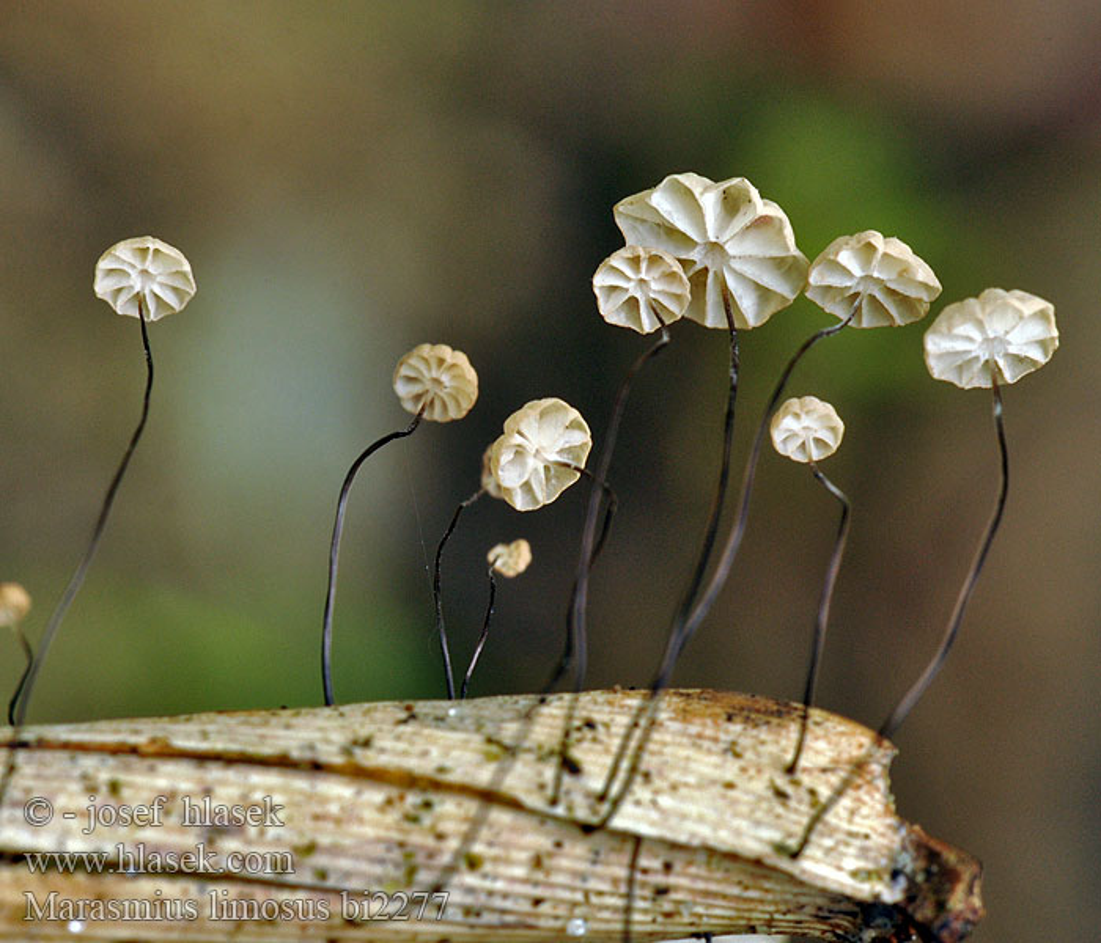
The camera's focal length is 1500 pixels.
> Depth to pixel column 727, row 731, please.
A. 4.3 centimeters
B. 6.9 centimeters
A. 4.3 centimeters
> What is the depth value of the mushroom at column 140, row 297?
A. 4.5 centimeters
B. 3.0 centimeters
A. 4.5 centimeters
> Estimate the distance from the camera to the wiry black stipe at column 719, row 577.
A. 4.1 centimeters
B. 2.8 centimeters
A. 4.1 centimeters
> Guess how far the white mushroom cap at column 719, row 245 is from the lens.
A. 6.9 centimeters
B. 4.2 centimeters
C. 1.6 centimeters
D. 2.6 centimeters
B. 4.2 centimeters
> What's the camera's distance to pixel column 507, row 785?
A. 1.2 centimeters
B. 4.0 centimeters
C. 0.7 centimeters
D. 2.2 centimeters
B. 4.0 centimeters
> Tell me the distance between the camera and the thin dark stem at column 695, row 576.
A. 4.0 centimeters
B. 2.5 centimeters
A. 4.0 centimeters
> Depth estimate for pixel column 269, row 805, please.
A. 4.0 centimeters
B. 2.7 centimeters
A. 4.0 centimeters
